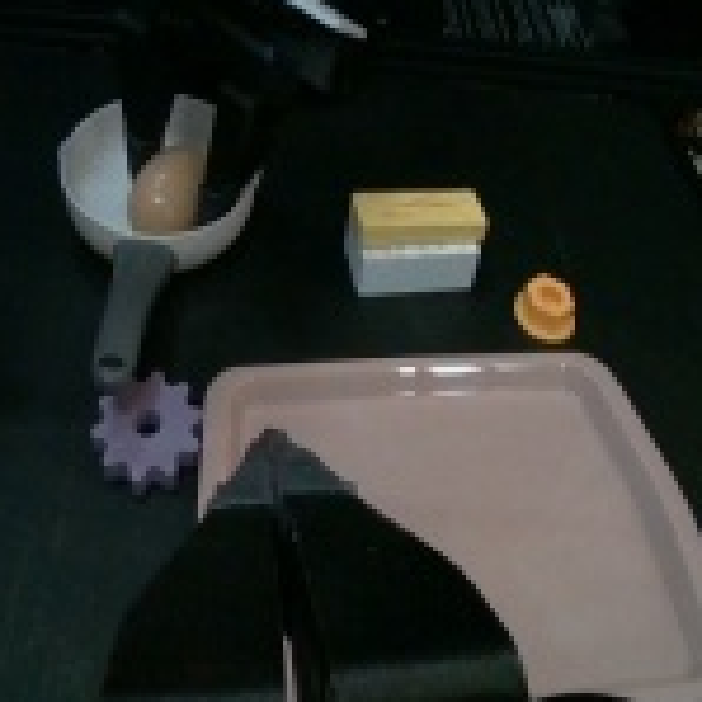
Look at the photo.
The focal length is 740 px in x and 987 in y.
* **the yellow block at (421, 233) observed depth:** 41 centimetres
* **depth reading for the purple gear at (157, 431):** 34 centimetres
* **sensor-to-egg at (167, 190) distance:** 38 centimetres
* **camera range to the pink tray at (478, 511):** 34 centimetres
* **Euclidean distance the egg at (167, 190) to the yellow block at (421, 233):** 14 centimetres
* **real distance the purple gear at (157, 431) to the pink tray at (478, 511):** 15 centimetres
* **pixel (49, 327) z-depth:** 37 centimetres
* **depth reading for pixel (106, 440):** 32 centimetres
